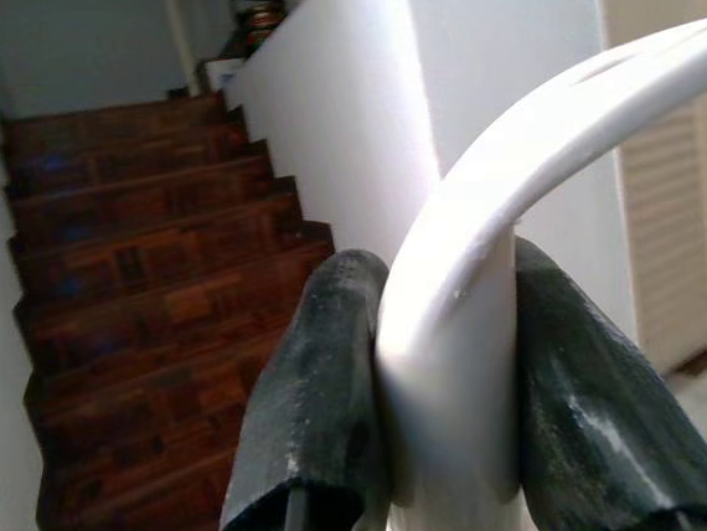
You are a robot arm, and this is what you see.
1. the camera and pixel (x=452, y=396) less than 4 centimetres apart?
No.
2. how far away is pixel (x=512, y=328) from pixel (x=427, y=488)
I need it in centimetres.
roughly 2.4 centimetres
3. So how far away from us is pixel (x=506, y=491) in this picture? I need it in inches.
I'd estimate 2.6 inches.
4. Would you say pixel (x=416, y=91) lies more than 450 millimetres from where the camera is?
Yes.
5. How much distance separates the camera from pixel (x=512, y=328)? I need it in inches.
Around 2.6 inches.
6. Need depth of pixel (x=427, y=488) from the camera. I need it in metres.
Estimated at 0.067 metres.
